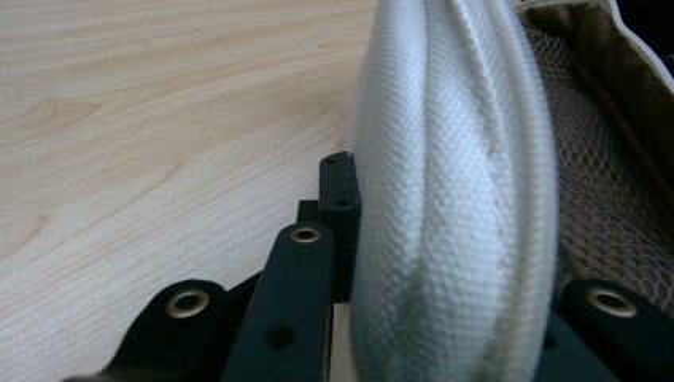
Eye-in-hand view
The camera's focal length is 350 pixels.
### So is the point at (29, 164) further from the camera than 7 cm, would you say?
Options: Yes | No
Yes

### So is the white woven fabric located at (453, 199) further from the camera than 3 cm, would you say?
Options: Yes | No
Yes

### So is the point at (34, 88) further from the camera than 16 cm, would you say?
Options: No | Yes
Yes

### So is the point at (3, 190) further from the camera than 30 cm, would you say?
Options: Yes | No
No

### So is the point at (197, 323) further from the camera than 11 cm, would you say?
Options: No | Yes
No

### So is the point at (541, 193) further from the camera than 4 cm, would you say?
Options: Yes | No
Yes

